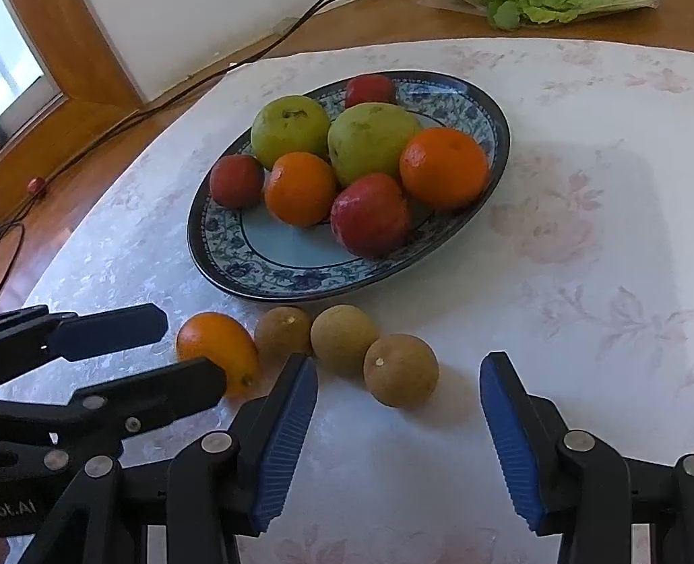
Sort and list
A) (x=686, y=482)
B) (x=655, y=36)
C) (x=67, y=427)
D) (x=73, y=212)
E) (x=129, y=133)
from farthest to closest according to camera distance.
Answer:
1. (x=129, y=133)
2. (x=73, y=212)
3. (x=655, y=36)
4. (x=67, y=427)
5. (x=686, y=482)

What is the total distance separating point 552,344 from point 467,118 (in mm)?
131

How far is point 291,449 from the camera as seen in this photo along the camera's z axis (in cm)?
9.5

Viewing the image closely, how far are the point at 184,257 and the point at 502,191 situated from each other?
0.179 meters

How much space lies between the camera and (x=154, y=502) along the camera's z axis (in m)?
0.069

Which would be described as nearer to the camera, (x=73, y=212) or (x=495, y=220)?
(x=495, y=220)

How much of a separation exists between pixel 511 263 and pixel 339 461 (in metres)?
0.100

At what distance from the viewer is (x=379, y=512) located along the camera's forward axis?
0.391 feet

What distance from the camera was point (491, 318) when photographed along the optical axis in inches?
5.71

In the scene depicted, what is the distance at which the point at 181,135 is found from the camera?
0.355 meters

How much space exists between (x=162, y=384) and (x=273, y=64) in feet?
1.252

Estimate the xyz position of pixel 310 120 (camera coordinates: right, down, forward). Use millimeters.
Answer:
(-20, -81, 198)

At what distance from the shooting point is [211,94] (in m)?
0.399

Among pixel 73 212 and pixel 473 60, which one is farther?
pixel 73 212

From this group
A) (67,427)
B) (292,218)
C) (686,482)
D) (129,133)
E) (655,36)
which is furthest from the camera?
(129,133)

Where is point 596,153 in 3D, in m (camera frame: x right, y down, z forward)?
(0.122, -0.063, 0.171)

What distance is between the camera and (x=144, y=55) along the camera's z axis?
469 millimetres

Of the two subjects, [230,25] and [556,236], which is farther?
[230,25]

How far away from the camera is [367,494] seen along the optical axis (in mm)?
124

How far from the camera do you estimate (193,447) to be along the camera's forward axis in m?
0.078

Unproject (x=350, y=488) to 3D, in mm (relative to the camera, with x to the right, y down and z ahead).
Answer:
(0, 69, 127)

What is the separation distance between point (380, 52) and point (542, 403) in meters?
0.334

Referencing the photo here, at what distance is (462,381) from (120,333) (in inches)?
5.80
